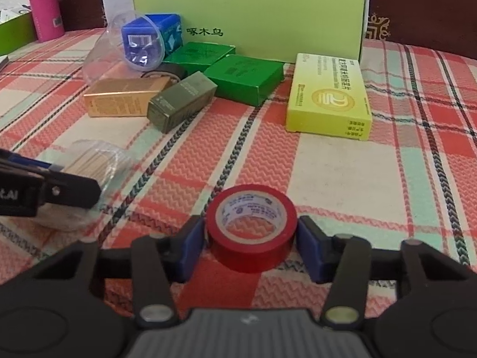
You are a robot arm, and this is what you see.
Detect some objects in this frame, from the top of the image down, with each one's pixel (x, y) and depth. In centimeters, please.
- blue box: [138, 34], 31.9 cm
- dark green box: [193, 56], 33.1 cm
- dark green box: [242, 79], 27.8 cm
- yellow box: [328, 96], 25.6 cm
- yellow box: [107, 97], 26.6 cm
- dark green box: [167, 109], 23.6 cm
- clear plastic bag: [105, 163], 19.8 cm

